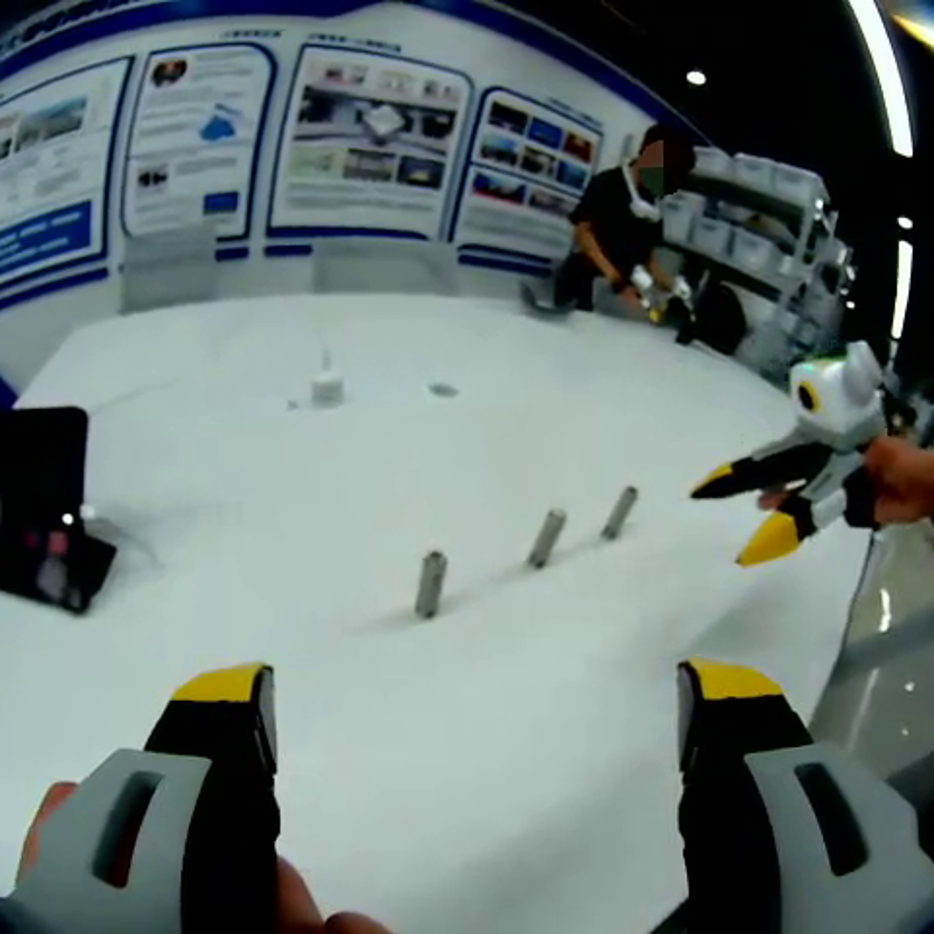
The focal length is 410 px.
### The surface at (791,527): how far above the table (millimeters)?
133 millimetres

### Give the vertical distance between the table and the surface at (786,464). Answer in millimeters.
149 millimetres

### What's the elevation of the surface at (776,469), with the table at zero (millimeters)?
142 millimetres

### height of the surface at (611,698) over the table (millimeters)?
0 millimetres

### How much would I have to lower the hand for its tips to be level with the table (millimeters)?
132 millimetres

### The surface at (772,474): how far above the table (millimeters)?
136 millimetres

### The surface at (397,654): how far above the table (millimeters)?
0 millimetres

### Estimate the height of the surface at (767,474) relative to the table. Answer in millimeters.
134 millimetres

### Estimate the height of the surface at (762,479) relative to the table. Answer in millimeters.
129 millimetres

